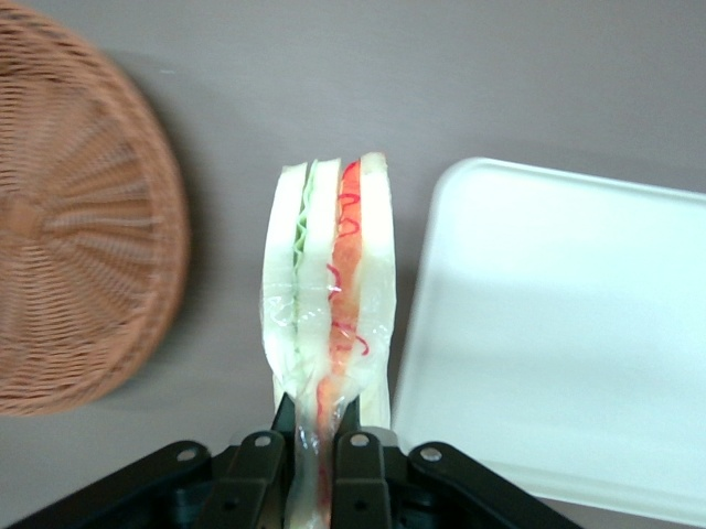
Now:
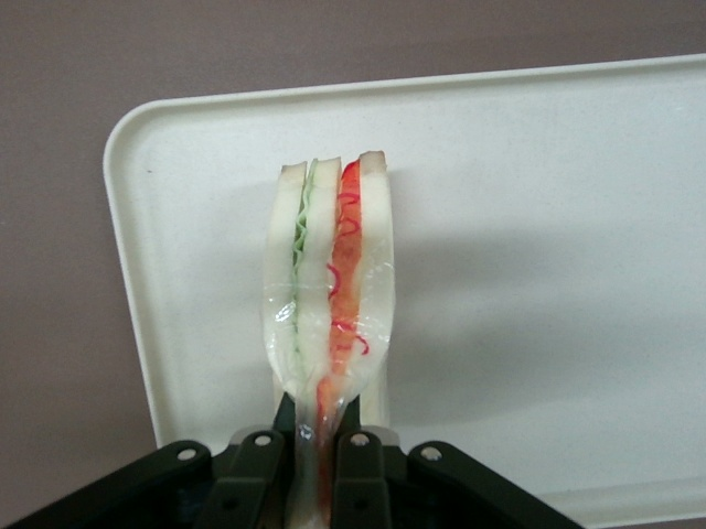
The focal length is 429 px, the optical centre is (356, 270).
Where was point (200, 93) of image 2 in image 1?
[510, 156]
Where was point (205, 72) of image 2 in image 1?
[519, 144]
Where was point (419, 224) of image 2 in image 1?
[623, 279]
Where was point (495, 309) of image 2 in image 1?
[654, 349]
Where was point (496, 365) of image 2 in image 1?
[642, 388]
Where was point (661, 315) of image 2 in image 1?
out of view
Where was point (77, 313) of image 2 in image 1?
hidden
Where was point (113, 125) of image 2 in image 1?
[446, 161]
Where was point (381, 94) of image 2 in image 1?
[628, 189]
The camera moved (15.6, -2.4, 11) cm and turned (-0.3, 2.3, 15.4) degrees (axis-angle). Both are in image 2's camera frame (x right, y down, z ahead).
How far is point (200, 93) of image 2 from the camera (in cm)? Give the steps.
Match in image 1: (510, 156)
Lens distortion: small
With the camera's turn undone = (510, 156) rotated by (0.3, -2.3, -15.4) degrees = (456, 121)
Parallax in x = 456 - 200 = 256 px
Pixels from centre = 456 - 356 = 100 px
Depth = (focal length * move right - pixels from centre * move ahead) / parallax = (429 * 15.6 - 100 * 11) / 256 = (6692.4 - 1100) / 256 = 5592.4 / 256 = 21.8 cm
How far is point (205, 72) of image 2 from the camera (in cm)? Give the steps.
Match in image 1: (519, 144)
Lens distortion: small
With the camera's turn undone = (519, 144) rotated by (0.3, -2.3, -15.4) degrees = (461, 107)
Parallax in x = 461 - 205 = 256 px
Pixels from centre = 461 - 356 = 105 px
Depth = (focal length * move right - pixels from centre * move ahead) / parallax = (429 * 15.6 - 105 * 11) / 256 = (6692.4 - 1155) / 256 = 5537.4 / 256 = 21.6 cm
